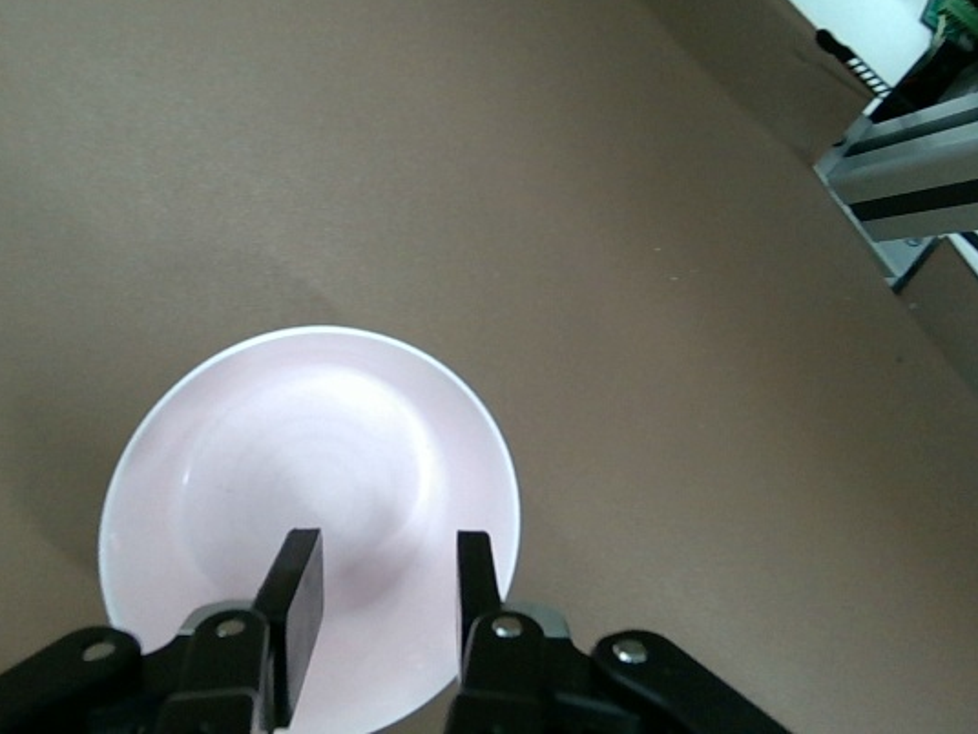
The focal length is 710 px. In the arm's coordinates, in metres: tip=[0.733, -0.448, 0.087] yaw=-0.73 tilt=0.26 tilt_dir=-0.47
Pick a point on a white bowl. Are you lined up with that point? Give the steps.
White bowl: pixel (340, 431)
Where the gripper would land: (354, 502)
Offset right in the picture ≈ -0.004 m
Offset up in the picture ≈ 0.022 m
Picture right, in the arm's axes = (cos(yaw), sin(yaw)) = (cos(-0.73), sin(-0.73)) = (0.745, -0.667)
Picture up, in the arm's axes = (-sin(yaw), cos(yaw)) = (0.667, 0.745)
Move = offset right × picture right + offset up × picture up = -0.004 × (0.745, -0.667) + 0.022 × (0.667, 0.745) = (0.012, 0.019) m
Goal = tip + move = (0.733, -0.448) + (0.012, 0.019) = (0.745, -0.429) m
Length of the move = √(0.012² + 0.019²) = 0.022 m
Lined up (within 0.02 m)? 0.022 ≥ 0.02, so no
